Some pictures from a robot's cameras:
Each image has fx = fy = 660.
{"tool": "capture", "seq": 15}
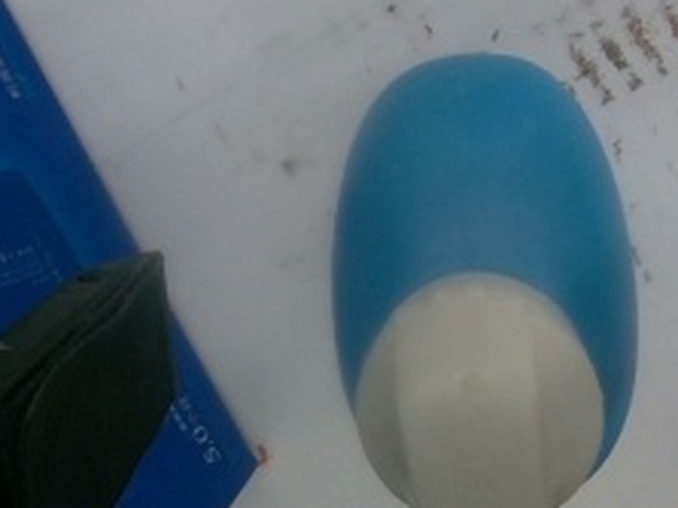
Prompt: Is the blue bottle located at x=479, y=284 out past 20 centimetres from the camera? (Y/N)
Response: N

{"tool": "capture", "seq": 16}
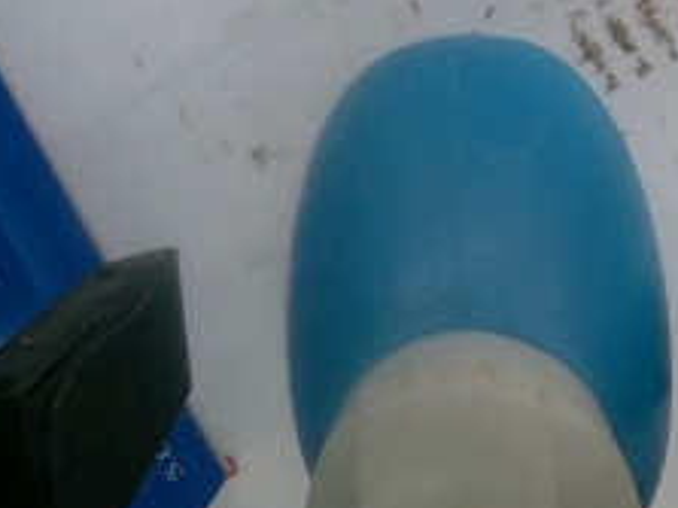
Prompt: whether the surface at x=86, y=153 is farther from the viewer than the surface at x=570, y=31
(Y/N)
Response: Y

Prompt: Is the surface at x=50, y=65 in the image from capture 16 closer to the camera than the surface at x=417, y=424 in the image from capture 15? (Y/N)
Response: N

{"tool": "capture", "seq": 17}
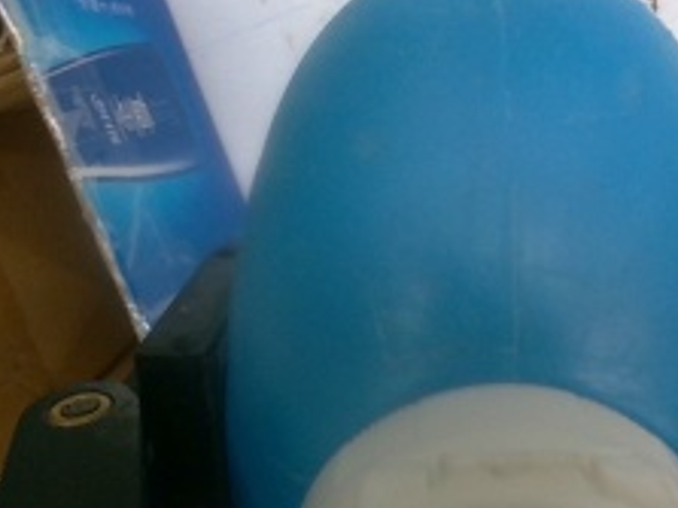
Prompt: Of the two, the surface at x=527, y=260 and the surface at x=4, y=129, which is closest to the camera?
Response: the surface at x=527, y=260

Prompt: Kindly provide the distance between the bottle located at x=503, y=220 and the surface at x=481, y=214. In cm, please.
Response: 0.2 centimetres

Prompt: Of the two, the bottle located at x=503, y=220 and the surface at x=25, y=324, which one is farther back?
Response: the surface at x=25, y=324

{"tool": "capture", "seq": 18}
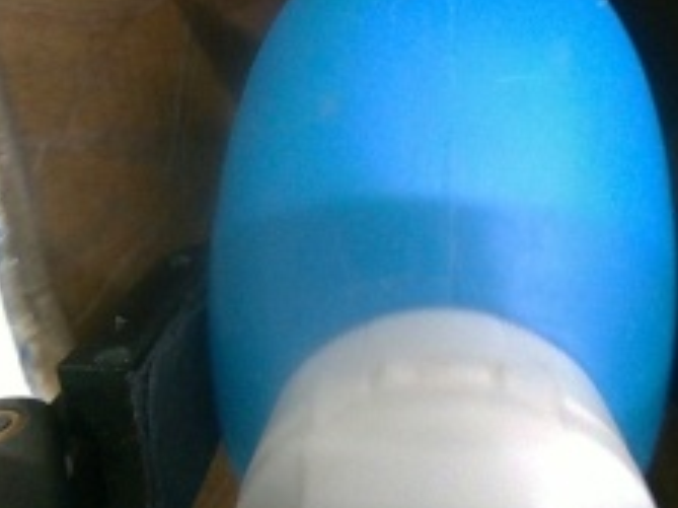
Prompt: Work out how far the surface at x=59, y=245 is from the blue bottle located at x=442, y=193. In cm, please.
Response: 4.6 centimetres

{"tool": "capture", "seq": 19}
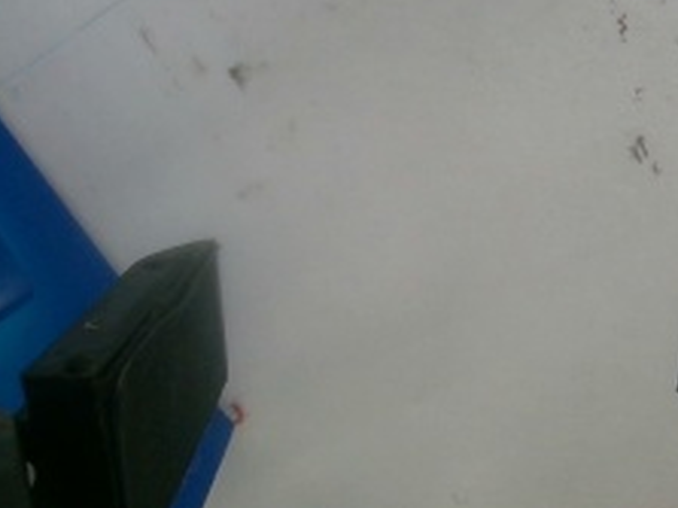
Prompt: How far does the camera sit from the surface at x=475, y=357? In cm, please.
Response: 26.2 centimetres

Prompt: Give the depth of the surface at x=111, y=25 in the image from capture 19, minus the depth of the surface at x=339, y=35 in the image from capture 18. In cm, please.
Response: 16.6 centimetres

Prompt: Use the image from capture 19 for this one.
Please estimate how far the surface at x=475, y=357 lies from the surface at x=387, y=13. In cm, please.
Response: 13.5 centimetres

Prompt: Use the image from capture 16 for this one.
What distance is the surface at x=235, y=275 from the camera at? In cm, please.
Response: 26.8 centimetres

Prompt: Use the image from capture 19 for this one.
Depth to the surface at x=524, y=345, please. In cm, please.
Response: 25.9 centimetres

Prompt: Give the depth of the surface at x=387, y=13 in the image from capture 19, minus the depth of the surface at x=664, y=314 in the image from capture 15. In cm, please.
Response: -4.0 centimetres

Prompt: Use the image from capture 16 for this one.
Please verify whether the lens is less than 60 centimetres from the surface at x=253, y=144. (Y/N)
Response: Y

